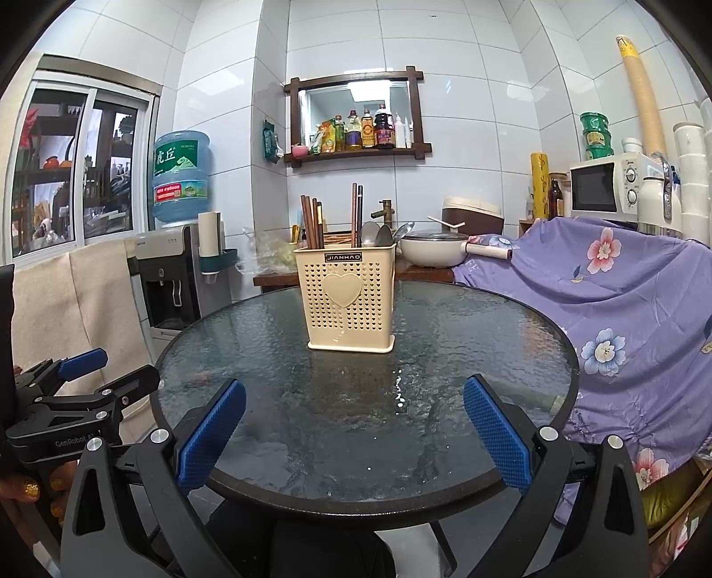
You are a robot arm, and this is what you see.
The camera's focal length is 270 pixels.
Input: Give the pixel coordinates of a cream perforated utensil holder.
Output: (x=348, y=300)
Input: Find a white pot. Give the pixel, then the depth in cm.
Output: (x=434, y=254), 97 centimeters
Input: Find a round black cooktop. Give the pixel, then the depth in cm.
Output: Not found
